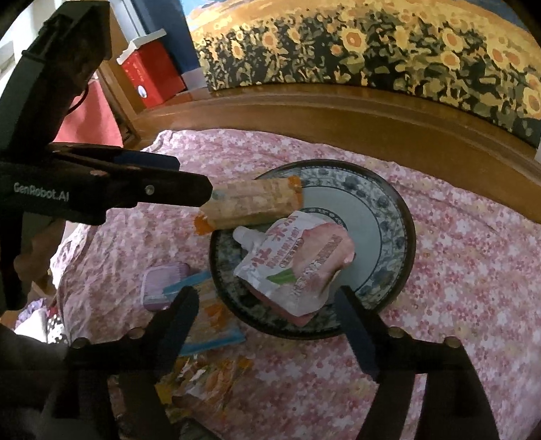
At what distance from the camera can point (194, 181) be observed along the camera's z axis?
4.52 inches

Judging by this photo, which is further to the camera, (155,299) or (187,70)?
(187,70)

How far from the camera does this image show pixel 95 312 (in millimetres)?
176

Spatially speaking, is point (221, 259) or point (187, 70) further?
point (187, 70)

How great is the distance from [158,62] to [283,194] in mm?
554

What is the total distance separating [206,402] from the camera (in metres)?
0.098

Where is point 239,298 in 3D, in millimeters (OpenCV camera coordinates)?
(-24, 60, 160)

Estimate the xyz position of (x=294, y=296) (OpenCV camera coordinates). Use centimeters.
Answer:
(1.4, 4.5, 12.3)

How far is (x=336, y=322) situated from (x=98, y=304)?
0.261 metres

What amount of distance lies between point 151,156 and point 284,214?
0.131 meters

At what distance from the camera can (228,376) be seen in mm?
112

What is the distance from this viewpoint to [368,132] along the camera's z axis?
18.9 centimetres

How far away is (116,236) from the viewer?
269 mm

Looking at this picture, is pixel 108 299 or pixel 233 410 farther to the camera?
pixel 108 299

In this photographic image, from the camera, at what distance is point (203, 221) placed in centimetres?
18.6

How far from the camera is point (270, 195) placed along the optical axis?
0.663 feet

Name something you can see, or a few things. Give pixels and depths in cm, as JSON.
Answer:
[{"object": "red box", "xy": [153, 77], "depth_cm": 42.9}, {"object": "pink-and-white spouted pouch", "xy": [296, 265], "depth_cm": 13.6}, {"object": "orange-ended cracker pack", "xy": [253, 205], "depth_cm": 19.4}, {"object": "blue-patterned plate", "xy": [385, 205], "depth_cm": 17.6}, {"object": "lilac box", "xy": [160, 287], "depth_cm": 17.5}]

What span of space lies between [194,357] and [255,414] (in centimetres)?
6.0
